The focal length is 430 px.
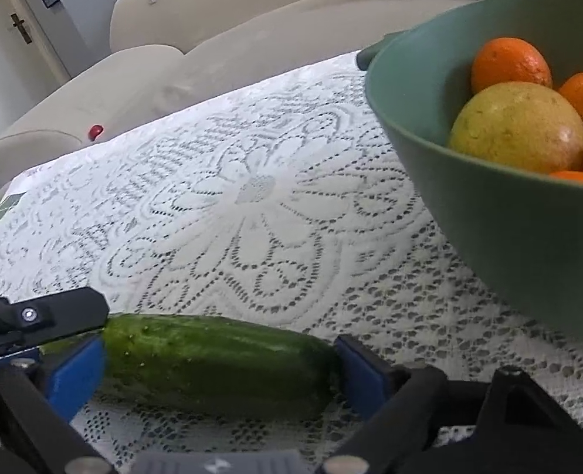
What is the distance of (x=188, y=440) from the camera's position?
15.5cm

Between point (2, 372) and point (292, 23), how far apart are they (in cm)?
74.3

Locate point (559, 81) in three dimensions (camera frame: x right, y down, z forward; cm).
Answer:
(15.1, -8.2, 19.8)

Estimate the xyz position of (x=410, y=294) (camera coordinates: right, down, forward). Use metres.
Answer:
(0.050, 0.023, 0.177)

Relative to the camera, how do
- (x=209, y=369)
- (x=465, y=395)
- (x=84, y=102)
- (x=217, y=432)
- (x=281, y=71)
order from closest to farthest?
(x=465, y=395) → (x=209, y=369) → (x=217, y=432) → (x=281, y=71) → (x=84, y=102)

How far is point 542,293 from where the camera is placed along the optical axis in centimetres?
10.3

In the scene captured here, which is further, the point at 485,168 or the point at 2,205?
the point at 2,205

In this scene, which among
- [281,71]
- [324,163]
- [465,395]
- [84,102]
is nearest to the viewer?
[465,395]

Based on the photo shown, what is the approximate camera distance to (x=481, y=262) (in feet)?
0.396

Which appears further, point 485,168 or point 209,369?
point 209,369

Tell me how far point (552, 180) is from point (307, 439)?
0.111 m

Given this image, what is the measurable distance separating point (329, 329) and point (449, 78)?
0.430 feet

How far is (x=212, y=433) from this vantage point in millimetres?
153

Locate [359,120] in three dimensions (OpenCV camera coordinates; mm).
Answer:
(54, -88, 327)

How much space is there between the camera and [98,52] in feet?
4.886

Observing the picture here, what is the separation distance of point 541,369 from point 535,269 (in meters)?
0.052

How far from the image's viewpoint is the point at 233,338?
133mm

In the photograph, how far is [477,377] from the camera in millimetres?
135

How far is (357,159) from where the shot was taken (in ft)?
0.912

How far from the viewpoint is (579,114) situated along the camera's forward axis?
0.164 m

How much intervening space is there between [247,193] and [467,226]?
7.89 inches

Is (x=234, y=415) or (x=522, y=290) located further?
(x=234, y=415)

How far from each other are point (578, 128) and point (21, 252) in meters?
0.460
